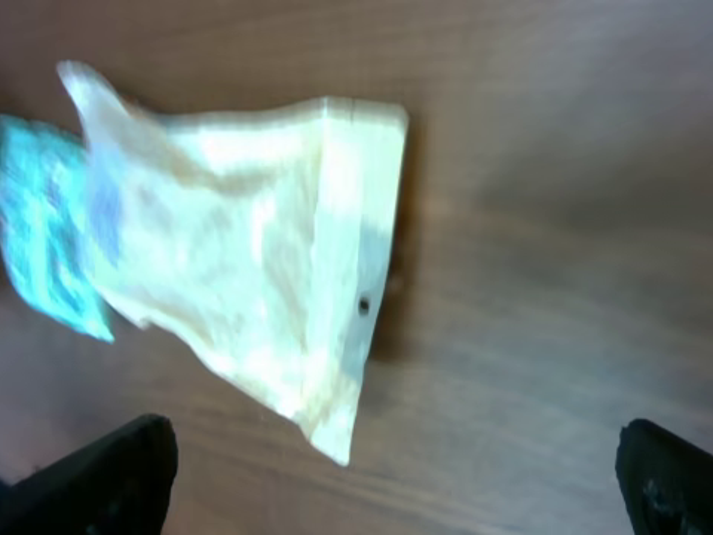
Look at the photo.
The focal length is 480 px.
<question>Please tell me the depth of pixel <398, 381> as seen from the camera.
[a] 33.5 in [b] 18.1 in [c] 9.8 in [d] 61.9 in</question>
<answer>c</answer>
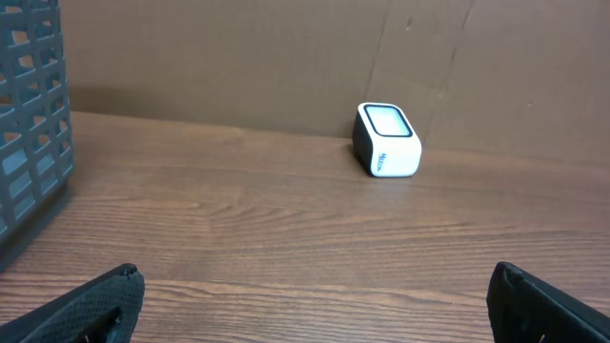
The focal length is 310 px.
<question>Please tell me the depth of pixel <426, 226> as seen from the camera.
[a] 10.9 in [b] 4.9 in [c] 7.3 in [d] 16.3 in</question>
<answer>d</answer>
